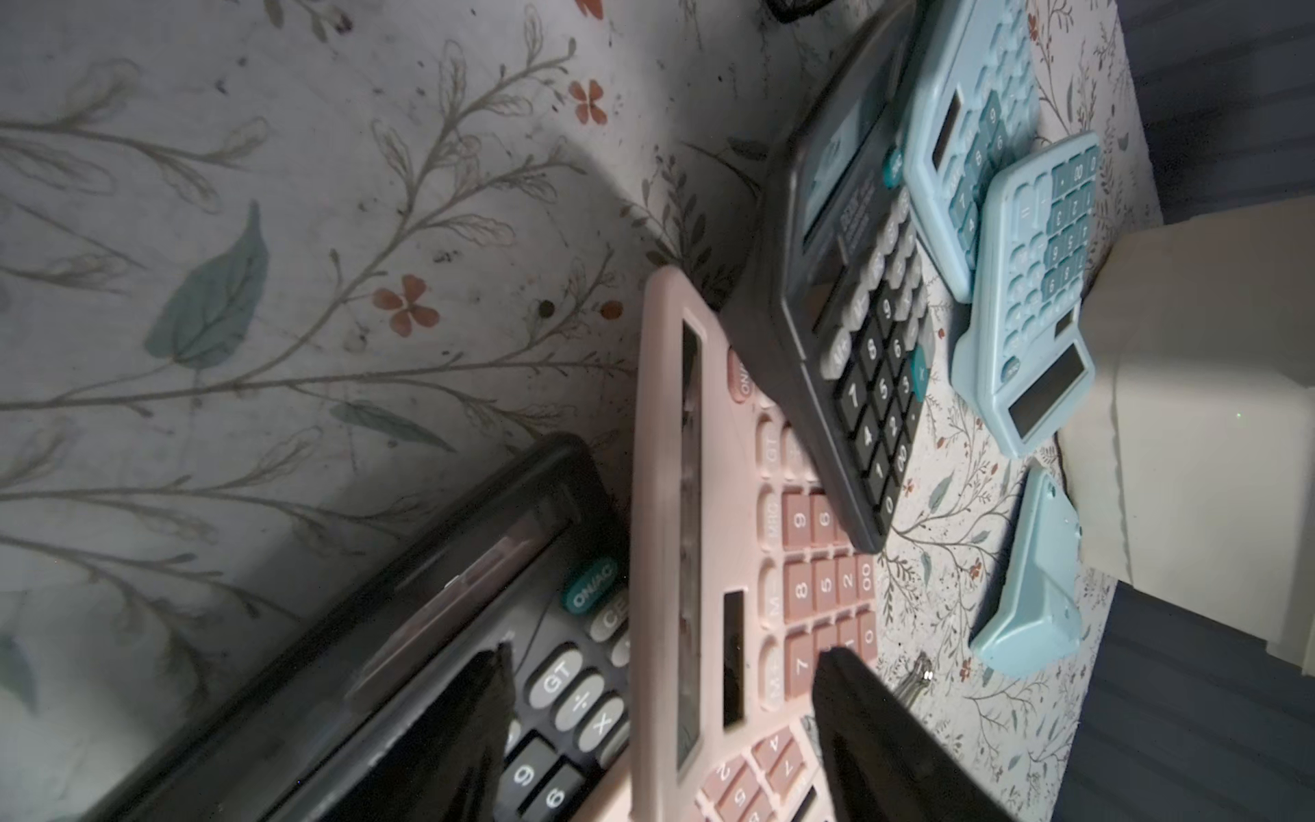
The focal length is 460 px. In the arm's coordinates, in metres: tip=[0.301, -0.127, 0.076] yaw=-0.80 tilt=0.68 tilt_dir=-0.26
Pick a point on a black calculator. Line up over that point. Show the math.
Black calculator: pixel (561, 712)
Where the gripper would land: (655, 670)
Gap right in the picture ≈ -0.004 m
Gap up in the picture ≈ -0.035 m
Picture right, in the arm's axes = (cos(yaw), sin(yaw)) = (cos(-0.80), sin(-0.80)) = (0.697, -0.717)
Picture up, in the arm's axes = (-sin(yaw), cos(yaw)) = (0.717, 0.697)
Move = gap right * picture right + gap up * picture up = -0.004 * (0.697, -0.717) + (-0.035) * (0.717, 0.697) = (-0.028, -0.022) m
Target = tip + move = (0.301, -0.127) + (-0.028, -0.022) = (0.273, -0.149) m
Length of the move = sqrt((-0.028)^2 + (-0.022)^2) = 0.036 m
Lined up already (within 0.02 m)? 0.036 >= 0.02, so no
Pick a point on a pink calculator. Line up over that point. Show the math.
Pink calculator: pixel (711, 554)
Where the gripper would land: (655, 670)
Gap right in the picture ≈ 0.027 m
Gap up in the picture ≈ 0.012 m
Picture right, in the arm's axes = (cos(yaw), sin(yaw)) = (cos(-0.80), sin(-0.80)) = (0.697, -0.717)
Picture up, in the arm's axes = (-sin(yaw), cos(yaw)) = (0.717, 0.697)
Move = gap right * picture right + gap up * picture up = 0.027 * (0.697, -0.717) + 0.012 * (0.717, 0.697) = (0.027, -0.011) m
Target = tip + move = (0.301, -0.127) + (0.027, -0.011) = (0.328, -0.138) m
Length of the move = sqrt(0.027^2 + (-0.011)^2) = 0.029 m
Lined up already (within 0.02 m)? 0.029 >= 0.02, so no
